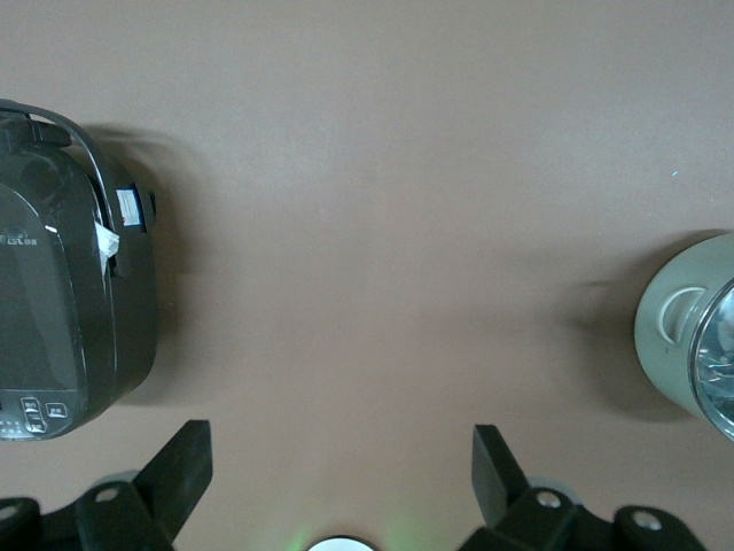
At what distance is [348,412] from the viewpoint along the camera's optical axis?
0.674 m

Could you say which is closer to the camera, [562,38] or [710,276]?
[710,276]

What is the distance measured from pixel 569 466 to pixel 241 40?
767mm

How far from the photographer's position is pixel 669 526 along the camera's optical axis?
9.3 centimetres

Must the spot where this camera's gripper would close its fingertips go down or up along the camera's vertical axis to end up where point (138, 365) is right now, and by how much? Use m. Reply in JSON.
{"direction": "down", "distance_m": 0.050}

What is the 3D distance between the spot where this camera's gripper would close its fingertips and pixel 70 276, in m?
0.438

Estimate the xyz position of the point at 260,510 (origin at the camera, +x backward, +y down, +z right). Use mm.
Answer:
(-717, 373, -178)

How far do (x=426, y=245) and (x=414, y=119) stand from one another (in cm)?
16.8

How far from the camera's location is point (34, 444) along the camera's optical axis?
2.360ft

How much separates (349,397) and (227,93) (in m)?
0.464

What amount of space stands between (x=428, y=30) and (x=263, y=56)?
0.219 m

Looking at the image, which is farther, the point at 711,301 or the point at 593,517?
the point at 711,301

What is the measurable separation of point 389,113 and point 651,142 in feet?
1.136

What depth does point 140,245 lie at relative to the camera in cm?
56.2

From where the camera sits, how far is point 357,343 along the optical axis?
65.3 centimetres

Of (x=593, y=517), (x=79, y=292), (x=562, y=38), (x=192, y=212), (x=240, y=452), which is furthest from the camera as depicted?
(x=240, y=452)

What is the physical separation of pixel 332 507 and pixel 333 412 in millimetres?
166

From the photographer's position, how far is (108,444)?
0.711m

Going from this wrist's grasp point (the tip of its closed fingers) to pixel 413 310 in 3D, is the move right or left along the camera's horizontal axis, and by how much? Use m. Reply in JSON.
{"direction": "right", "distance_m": 0.072}

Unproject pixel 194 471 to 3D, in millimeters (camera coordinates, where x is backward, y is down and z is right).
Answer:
(-137, 59, -55)

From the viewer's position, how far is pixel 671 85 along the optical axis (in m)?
0.563

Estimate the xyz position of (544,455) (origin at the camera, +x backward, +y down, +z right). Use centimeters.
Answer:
(-66.7, 26.3, 26.2)

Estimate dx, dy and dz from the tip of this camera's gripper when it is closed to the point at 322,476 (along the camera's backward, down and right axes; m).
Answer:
(-0.533, 0.247, -0.065)

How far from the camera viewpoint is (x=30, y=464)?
0.727m

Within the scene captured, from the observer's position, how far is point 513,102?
57.8 cm

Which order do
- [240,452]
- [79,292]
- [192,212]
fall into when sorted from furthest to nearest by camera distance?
1. [240,452]
2. [192,212]
3. [79,292]

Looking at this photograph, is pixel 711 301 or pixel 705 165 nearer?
pixel 711 301
